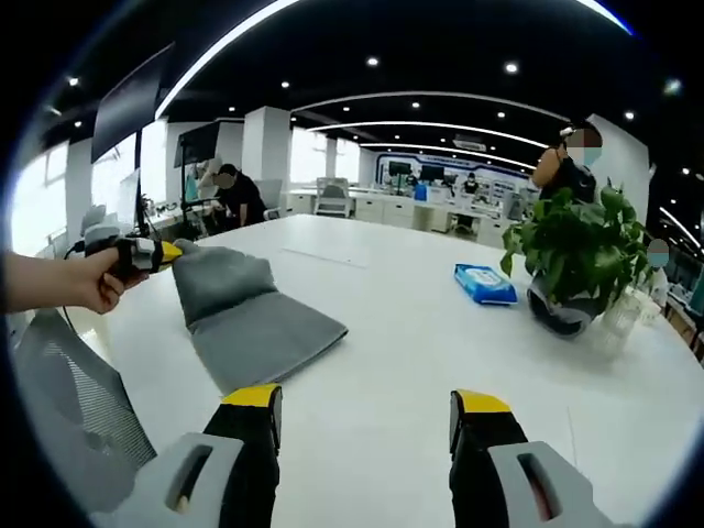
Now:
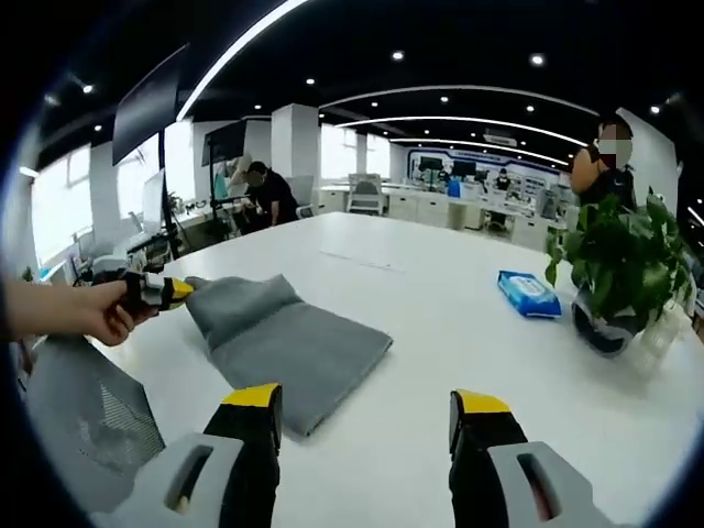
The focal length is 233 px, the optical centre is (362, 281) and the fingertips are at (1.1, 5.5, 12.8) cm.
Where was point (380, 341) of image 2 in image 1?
[334, 329]
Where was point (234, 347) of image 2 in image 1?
[212, 324]
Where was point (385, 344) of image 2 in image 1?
[340, 332]
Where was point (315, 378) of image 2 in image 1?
[276, 359]
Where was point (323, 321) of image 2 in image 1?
[293, 310]
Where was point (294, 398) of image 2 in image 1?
[258, 375]
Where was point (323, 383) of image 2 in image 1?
[280, 363]
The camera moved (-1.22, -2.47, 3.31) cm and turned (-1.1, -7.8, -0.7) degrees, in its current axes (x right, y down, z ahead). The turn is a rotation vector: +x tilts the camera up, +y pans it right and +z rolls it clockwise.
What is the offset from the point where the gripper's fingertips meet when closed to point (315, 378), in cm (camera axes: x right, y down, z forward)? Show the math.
In image 1: (276, 359)
Lens distortion: too large to triangulate
Depth by eye ~ 26.5 cm
Right of the camera ~ -5.8 cm
Down from the camera ~ 12.0 cm
From the fingertips = (right, down, depth) - fingertips = (-5.8, 12.0, 26.5) - (1.1, 5.5, 12.8) = (-6.9, 6.5, 13.7) cm
Between the fingers? no
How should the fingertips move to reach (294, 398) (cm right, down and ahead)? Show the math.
In image 1: (258, 375)
Lens distortion: too large to triangulate
Depth by eye ~ 23.6 cm
Right of the camera ~ -7.8 cm
Down from the camera ~ 13.5 cm
From the fingertips = (right, down, depth) - fingertips = (-7.8, 13.5, 23.6) - (1.1, 5.5, 12.8) = (-8.9, 8.0, 10.8) cm
Between the fingers? no
